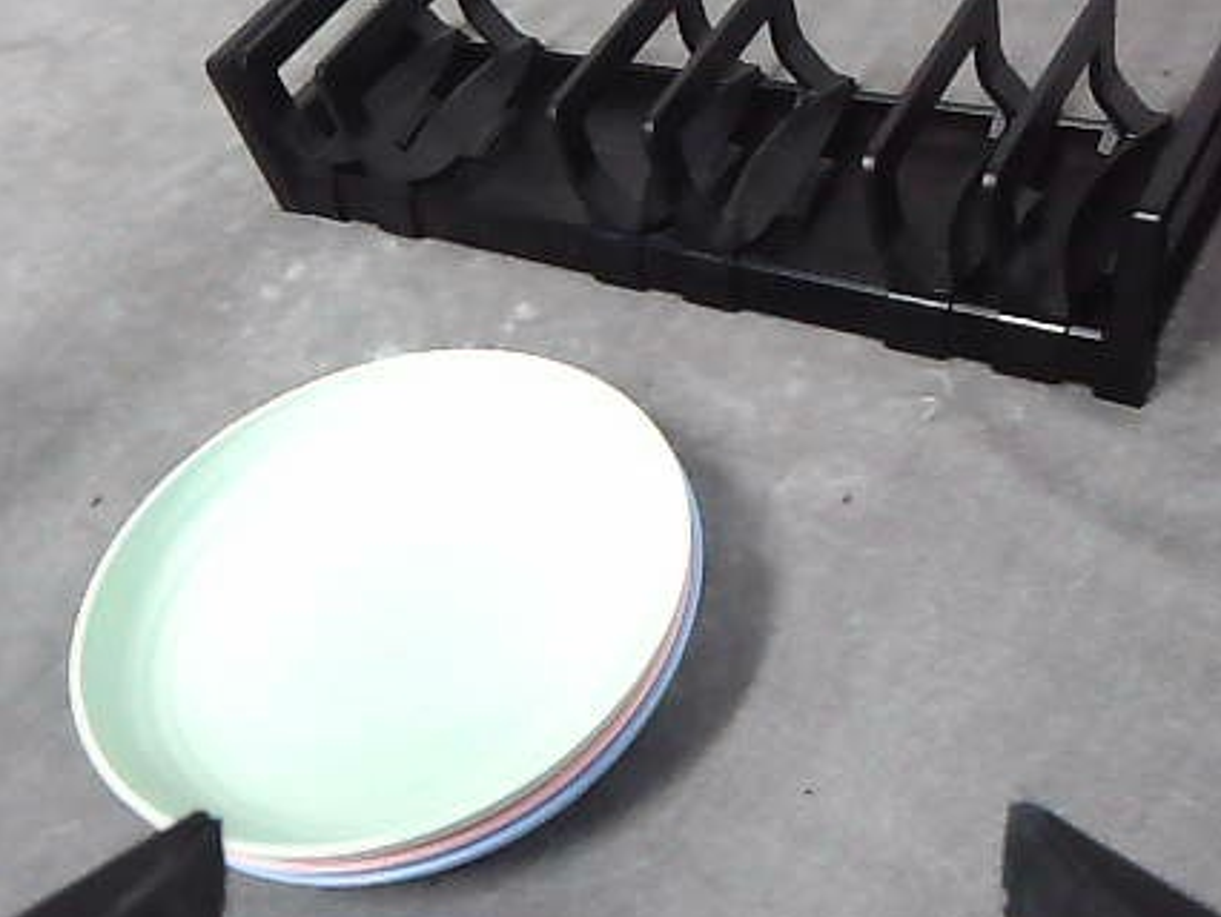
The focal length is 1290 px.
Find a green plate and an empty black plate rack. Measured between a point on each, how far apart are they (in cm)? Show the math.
Green plate: at (385, 597), depth ≈ 44.6 cm
Empty black plate rack: at (778, 144), depth ≈ 51.1 cm
Difference across the image ≈ 22.8 cm
Depth difference = 51.1 - 44.6 = 6.5 cm
Straight-line distance = √(difference across the image² + depth difference²) = √(22.8² + 6.5²) = 23.7 cm
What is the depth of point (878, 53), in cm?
57.3
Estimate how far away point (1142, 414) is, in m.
0.422
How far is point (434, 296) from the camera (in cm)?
54.9
